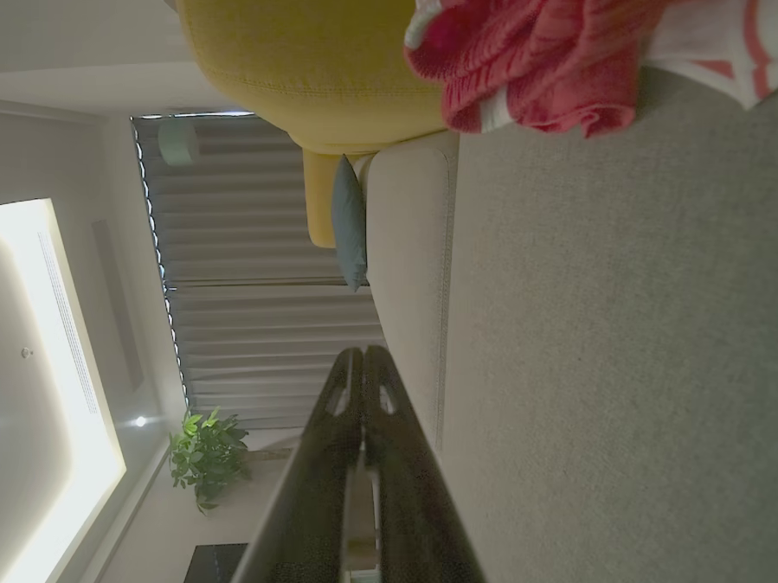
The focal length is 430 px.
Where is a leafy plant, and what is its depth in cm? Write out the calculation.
Location: (207, 449)
Edge pixels: (169, 465), (244, 458)
Size in the image = sqrt((244 - 169)^2 + (465 - 458)^2) = 75 px
True size: about 61.8 cm
Distance from the camera = focal length * true size / size in the image = 430 * 61.8 / 75 = 354.3 cm
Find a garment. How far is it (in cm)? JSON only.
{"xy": [526, 44], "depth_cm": 11.7}
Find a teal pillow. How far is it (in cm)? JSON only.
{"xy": [349, 208], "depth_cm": 175.2}
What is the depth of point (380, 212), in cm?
116.0
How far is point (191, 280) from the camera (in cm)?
392.1
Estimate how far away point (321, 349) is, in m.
4.25
